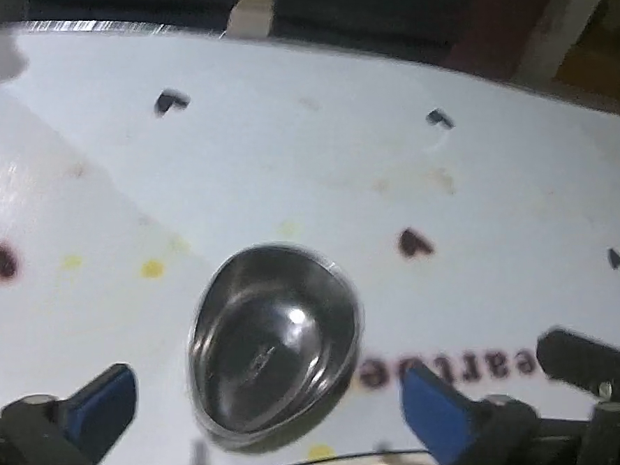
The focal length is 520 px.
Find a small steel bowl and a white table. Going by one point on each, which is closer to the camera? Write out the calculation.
Small steel bowl: pixel (272, 347), depth ~ 28.5 cm
White table: pixel (202, 161), depth ~ 37.8 cm
Depths: 28.5 < 37.8
Closer to the camera: small steel bowl
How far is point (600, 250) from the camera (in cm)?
42.0
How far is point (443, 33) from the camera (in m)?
0.859
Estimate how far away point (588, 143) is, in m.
0.531
